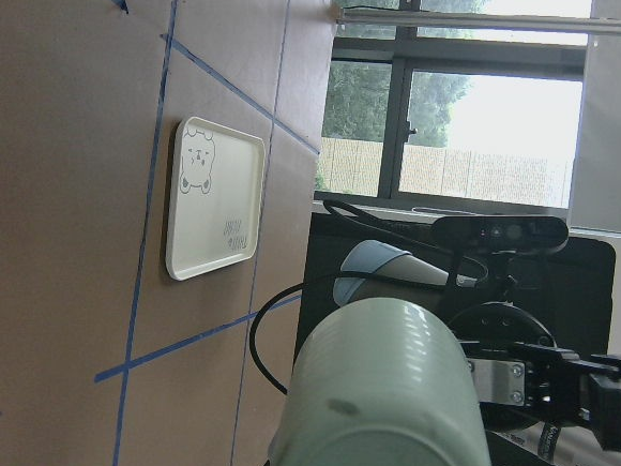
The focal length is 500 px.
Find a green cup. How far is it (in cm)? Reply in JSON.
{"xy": [380, 395], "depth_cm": 12.2}
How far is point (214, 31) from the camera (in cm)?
71.2
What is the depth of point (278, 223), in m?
1.101
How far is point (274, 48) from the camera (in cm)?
95.4
